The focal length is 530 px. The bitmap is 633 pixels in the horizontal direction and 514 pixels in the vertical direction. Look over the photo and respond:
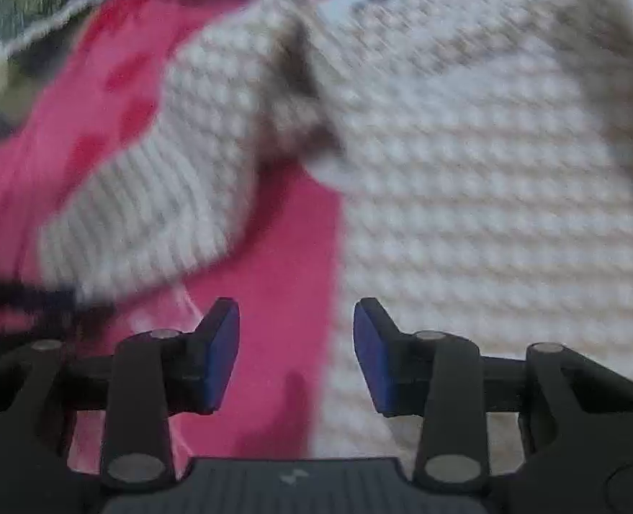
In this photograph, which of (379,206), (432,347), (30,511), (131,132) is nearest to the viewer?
(30,511)

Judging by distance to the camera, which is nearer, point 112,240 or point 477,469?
point 477,469

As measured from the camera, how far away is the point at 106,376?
0.086 m

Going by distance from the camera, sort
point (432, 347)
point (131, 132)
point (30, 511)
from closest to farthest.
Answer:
point (30, 511)
point (432, 347)
point (131, 132)

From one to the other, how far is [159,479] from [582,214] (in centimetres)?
19.1

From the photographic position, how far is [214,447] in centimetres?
25.0

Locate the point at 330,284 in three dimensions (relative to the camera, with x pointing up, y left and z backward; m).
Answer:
(-0.014, -0.007, -0.262)

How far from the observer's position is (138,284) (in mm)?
305

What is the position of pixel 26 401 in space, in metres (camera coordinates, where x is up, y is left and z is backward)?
(-0.023, 0.043, -0.070)

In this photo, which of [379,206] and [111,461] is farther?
[379,206]

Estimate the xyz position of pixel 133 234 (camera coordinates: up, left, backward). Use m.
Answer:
(0.012, 0.113, -0.319)

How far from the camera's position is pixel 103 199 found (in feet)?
1.109

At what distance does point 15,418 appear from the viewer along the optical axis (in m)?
0.065

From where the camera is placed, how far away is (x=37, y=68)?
1.683 feet

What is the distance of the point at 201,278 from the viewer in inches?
11.84

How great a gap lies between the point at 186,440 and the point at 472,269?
162 mm

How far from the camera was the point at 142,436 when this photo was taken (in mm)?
67

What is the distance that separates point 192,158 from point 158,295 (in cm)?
8.4

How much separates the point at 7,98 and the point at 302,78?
0.407m

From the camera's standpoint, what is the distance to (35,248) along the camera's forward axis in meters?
0.385

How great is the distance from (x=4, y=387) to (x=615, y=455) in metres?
0.093

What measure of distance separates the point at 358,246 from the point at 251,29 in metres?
0.121

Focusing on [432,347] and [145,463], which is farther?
[432,347]
